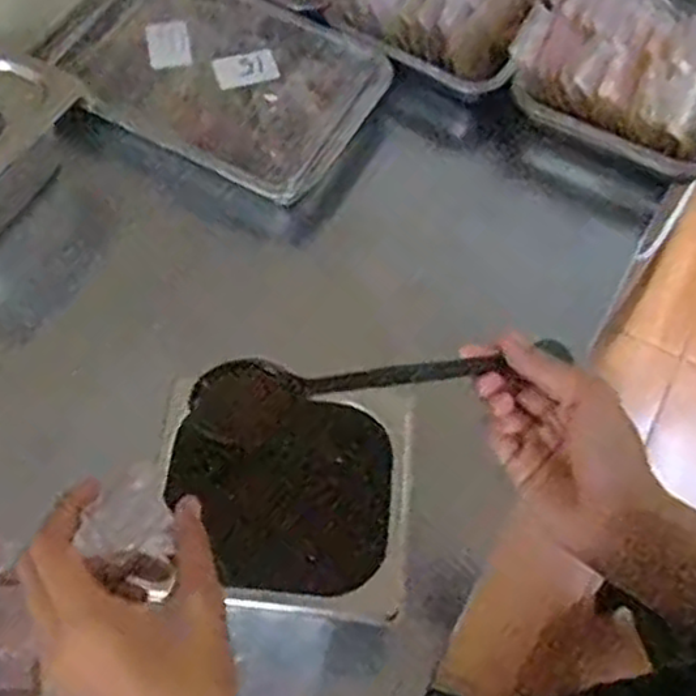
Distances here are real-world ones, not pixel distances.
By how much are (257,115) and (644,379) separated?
1.075 m

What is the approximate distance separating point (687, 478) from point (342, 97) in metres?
0.978

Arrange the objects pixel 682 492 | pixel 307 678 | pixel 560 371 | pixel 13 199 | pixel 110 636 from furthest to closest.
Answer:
1. pixel 682 492
2. pixel 13 199
3. pixel 307 678
4. pixel 560 371
5. pixel 110 636

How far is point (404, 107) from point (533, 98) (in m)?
0.144

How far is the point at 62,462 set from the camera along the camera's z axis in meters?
0.842

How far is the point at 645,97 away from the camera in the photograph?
2.605 feet

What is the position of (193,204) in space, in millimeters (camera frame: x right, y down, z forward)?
(-149, -139, 843)

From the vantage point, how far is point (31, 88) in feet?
2.525

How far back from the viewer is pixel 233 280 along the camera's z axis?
871mm

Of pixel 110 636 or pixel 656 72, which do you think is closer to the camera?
pixel 110 636

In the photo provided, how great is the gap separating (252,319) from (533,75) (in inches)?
13.89

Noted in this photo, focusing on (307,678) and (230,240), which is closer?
(307,678)

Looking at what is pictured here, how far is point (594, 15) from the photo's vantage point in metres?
0.850

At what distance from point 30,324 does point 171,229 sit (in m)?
0.162

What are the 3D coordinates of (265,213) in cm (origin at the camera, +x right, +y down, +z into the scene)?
(-8.0, -13.1, 84.9)

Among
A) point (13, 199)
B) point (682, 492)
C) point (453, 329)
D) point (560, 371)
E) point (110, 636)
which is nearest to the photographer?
point (110, 636)

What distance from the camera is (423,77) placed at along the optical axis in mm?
898

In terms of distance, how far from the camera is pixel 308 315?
885 millimetres

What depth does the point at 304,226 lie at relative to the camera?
0.858m

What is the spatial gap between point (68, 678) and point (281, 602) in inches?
7.39

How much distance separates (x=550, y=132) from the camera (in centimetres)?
88.8

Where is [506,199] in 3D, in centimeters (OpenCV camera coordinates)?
(16.8, -15.9, 94.6)

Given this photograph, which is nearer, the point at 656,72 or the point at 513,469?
the point at 513,469
